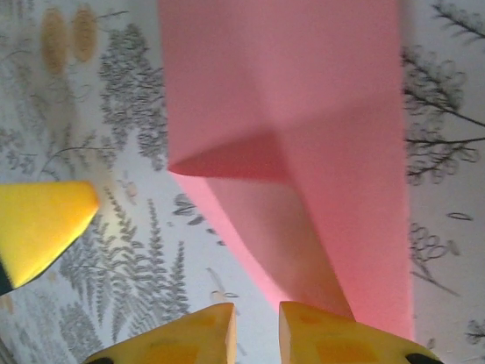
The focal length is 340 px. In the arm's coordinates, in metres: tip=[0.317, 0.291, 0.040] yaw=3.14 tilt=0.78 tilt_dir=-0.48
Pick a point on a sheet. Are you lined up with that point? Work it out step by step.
Sheet: pixel (321, 109)
Going straight down, the gripper lands at: (309, 288)
Error right in the picture ≈ 0.006 m
Error up in the picture ≈ 0.058 m
Picture right, in the arm's axes = (cos(yaw), sin(yaw)) = (cos(3.14), sin(3.14)) = (-1.000, 0.002)
Picture up, in the arm's axes = (-sin(yaw), cos(yaw)) = (-0.002, -1.000)
Move = error right × picture right + error up × picture up = 0.006 × (-1.000, 0.002) + 0.058 × (-0.002, -1.000) = (-0.006, -0.058) m
Goal = tip + move = (0.317, 0.291) + (-0.006, -0.058) = (0.311, 0.233) m
Length of the move = √((-0.006)² + (-0.058)²) = 0.058 m
Lined up (within 0.02 m)? 0.058 ≥ 0.02, so no
